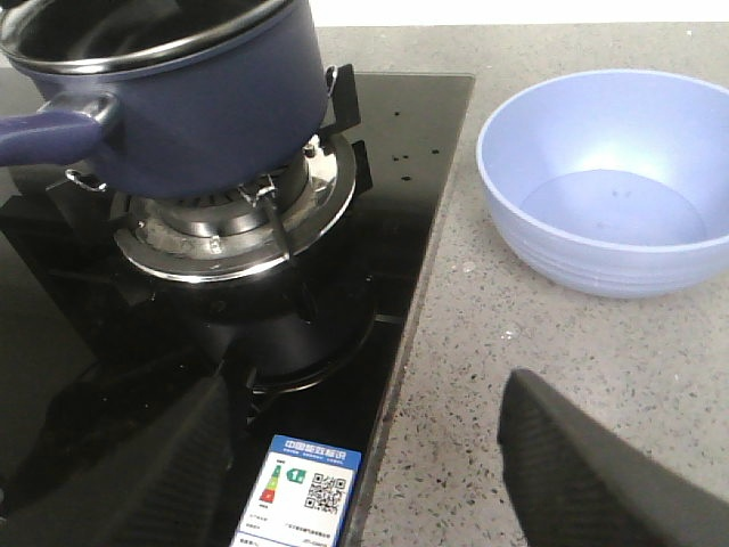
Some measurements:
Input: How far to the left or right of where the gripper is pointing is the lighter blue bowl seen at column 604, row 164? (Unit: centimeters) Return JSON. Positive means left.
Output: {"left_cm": -15.6}
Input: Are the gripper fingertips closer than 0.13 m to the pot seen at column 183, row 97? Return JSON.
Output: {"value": false}
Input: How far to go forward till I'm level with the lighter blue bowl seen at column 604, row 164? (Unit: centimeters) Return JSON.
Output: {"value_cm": 26.3}
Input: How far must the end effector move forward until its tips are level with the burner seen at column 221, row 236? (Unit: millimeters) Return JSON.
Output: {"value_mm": 253}
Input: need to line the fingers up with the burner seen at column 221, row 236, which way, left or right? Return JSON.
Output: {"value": "left"}
